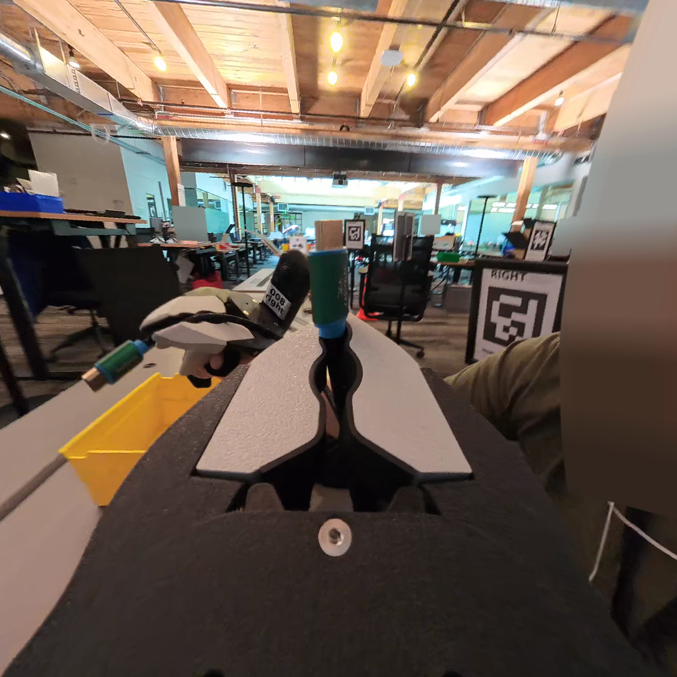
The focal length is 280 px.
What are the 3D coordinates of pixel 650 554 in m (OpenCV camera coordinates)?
(0.272, 0.188, 0.247)

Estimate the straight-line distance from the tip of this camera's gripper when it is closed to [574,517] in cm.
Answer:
37.4

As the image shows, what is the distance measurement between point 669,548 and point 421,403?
0.338m

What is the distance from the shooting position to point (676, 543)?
23.5cm

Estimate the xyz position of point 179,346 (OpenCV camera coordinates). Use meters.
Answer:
(-0.127, 0.007, 0.227)

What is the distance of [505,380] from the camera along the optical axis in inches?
15.53

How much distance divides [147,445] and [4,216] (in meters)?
2.237

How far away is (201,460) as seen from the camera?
65 millimetres

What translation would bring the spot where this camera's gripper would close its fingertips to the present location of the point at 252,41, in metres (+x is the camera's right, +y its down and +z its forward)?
(-1.139, -3.932, 3.628)

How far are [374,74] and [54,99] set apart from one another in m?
5.449

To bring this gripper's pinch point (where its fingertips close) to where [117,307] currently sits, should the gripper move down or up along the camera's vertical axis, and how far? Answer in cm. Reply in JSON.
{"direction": "up", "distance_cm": 12.5}

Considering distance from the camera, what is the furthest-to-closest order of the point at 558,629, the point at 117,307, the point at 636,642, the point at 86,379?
1. the point at 117,307
2. the point at 636,642
3. the point at 86,379
4. the point at 558,629

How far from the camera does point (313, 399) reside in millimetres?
82

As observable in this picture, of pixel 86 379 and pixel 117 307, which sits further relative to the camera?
pixel 117 307

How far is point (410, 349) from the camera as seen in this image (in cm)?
282.8

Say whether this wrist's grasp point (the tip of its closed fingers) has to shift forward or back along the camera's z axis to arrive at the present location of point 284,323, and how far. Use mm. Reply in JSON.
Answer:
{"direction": "forward", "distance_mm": 200}

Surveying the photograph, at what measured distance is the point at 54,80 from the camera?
10.780 ft

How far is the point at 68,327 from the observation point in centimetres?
316.0

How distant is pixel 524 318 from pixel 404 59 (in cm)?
501.4

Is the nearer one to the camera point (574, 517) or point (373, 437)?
point (373, 437)

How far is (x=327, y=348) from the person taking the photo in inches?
4.60

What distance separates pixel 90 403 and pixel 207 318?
57.1 centimetres

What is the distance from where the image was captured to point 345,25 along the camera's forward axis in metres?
3.343

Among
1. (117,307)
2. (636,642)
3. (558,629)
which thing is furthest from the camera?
(117,307)

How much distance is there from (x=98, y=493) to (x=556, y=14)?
476.7cm

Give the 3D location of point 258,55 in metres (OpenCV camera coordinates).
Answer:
(-1.138, -4.035, 4.045)

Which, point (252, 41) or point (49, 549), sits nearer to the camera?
point (49, 549)
